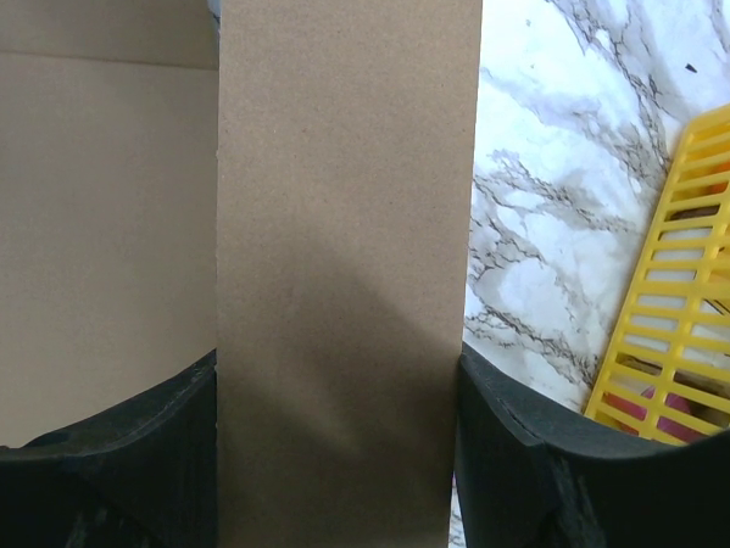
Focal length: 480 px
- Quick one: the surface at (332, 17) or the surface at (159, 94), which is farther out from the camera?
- The surface at (159, 94)
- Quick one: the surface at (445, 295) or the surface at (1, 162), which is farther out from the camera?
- The surface at (1, 162)
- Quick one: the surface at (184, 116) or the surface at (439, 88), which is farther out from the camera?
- The surface at (184, 116)
